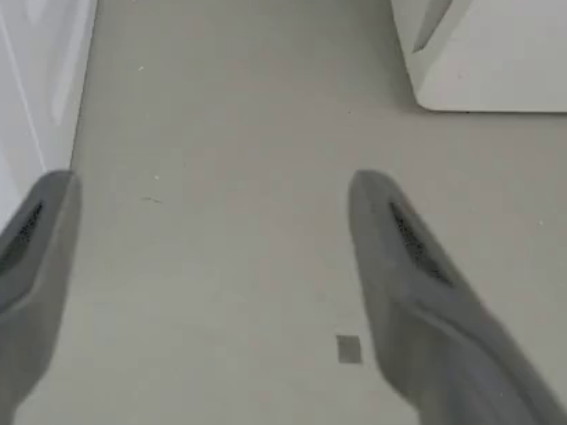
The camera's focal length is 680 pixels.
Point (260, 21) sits 26.8 inches from the camera.
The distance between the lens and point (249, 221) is 21.5 inches.
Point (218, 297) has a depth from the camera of 19.9 inches.
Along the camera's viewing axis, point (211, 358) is 18.9 inches out.
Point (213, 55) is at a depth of 25.4 inches.
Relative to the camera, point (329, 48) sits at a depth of 26.1 inches.
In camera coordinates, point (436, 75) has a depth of 22.4 inches.
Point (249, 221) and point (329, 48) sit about 8.5 inches from each other.
